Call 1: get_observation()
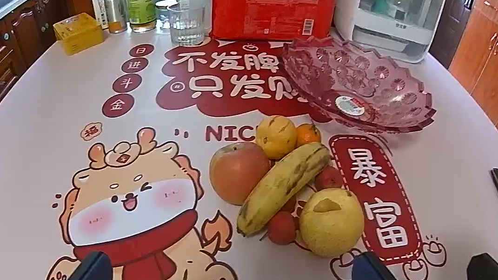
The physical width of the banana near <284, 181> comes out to 4 centimetres.
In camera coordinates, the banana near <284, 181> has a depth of 28 centimetres.
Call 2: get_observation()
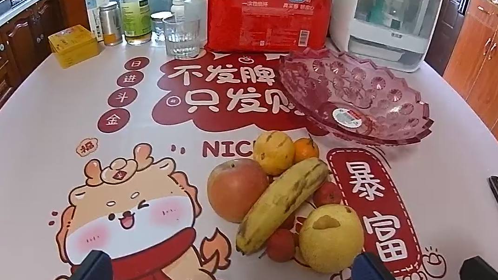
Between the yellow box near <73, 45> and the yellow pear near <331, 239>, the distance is 66 centimetres.
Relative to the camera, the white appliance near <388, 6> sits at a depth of 51 centimetres.
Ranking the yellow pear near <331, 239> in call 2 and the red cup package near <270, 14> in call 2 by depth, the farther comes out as the red cup package.
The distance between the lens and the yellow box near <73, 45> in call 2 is 56 centimetres.
